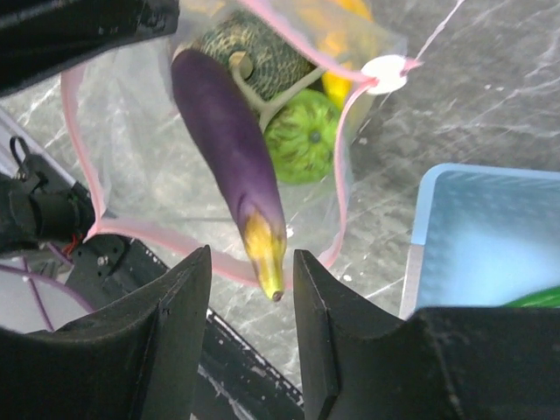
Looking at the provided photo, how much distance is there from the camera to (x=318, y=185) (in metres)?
0.405

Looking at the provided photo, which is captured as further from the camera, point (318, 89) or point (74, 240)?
point (74, 240)

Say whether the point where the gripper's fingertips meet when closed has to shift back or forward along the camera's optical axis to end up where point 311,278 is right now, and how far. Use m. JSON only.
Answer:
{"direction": "back", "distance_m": 0.042}

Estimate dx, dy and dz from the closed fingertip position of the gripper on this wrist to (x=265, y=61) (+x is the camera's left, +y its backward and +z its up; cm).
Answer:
(0.1, -15.3, 13.7)

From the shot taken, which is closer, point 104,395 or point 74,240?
point 104,395

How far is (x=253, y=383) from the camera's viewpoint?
0.434 m

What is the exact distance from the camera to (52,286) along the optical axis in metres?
0.507

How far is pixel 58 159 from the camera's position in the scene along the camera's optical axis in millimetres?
500

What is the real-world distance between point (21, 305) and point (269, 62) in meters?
0.495

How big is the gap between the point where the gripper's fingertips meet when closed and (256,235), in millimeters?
54

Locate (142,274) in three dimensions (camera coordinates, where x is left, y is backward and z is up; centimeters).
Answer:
(17.2, -46.8, -8.0)

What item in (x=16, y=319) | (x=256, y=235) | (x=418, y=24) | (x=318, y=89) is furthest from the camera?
(x=16, y=319)

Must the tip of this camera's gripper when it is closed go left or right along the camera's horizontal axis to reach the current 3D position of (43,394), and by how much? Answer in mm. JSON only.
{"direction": "left", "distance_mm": 17}

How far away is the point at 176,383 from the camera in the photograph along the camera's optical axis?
3.54 inches

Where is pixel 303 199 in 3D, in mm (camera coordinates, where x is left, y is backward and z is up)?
(-25, -410, 11)

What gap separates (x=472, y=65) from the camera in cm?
36.0

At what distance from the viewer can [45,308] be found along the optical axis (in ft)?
1.679

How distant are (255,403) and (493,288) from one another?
0.925ft

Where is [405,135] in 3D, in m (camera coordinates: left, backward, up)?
(-0.124, -0.379, 0.074)

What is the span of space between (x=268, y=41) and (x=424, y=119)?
17.4 centimetres

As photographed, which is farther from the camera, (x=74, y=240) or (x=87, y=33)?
(x=74, y=240)

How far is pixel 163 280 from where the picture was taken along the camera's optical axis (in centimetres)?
10.6

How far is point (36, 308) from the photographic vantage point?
51.8 centimetres

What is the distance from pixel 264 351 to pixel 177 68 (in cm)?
31.3

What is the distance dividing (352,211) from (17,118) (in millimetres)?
477

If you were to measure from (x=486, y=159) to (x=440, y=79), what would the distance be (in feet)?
0.289

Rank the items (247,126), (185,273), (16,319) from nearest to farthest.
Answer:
(185,273) < (247,126) < (16,319)
